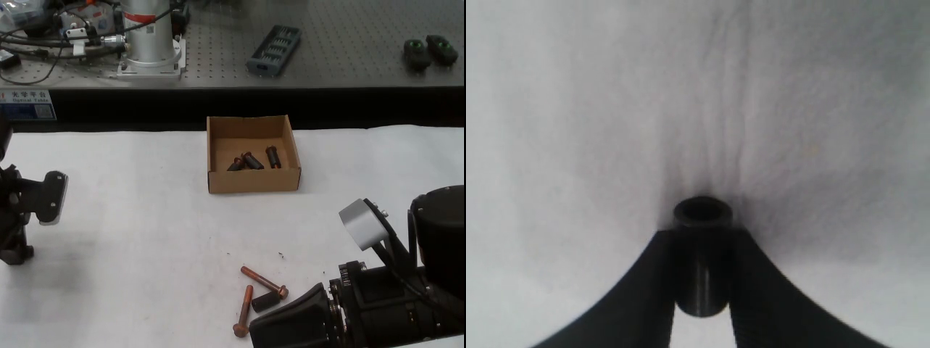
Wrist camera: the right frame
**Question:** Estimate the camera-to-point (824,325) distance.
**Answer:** 6.6 centimetres

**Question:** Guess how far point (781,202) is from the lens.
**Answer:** 12.1 centimetres

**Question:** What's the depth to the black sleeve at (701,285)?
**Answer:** 10.7 centimetres

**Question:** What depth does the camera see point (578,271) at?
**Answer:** 13.7 centimetres

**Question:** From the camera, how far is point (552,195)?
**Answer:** 12.5 centimetres

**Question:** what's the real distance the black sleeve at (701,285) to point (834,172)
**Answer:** 5.5 centimetres

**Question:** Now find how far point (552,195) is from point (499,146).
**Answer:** 2.3 centimetres

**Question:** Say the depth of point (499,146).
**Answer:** 11.8 centimetres

